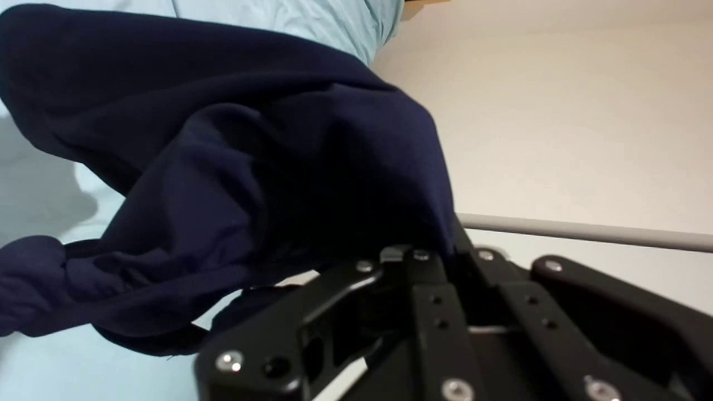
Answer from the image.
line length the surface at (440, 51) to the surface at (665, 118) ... 3 ft
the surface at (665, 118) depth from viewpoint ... 4 ft
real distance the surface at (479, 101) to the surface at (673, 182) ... 2 ft
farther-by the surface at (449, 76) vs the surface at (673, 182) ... 2 ft
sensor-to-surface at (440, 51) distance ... 6 ft
